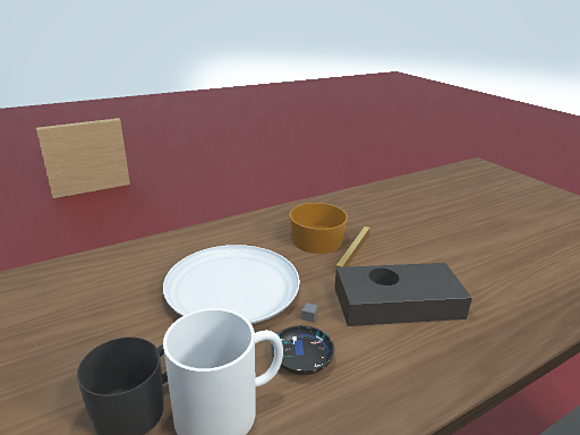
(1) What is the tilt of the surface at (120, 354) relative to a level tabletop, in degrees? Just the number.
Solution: 89
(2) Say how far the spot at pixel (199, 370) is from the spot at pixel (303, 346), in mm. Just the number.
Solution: 208
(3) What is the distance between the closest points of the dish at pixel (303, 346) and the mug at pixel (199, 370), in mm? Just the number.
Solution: 27
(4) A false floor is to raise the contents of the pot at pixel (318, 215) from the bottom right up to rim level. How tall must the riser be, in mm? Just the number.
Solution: 46
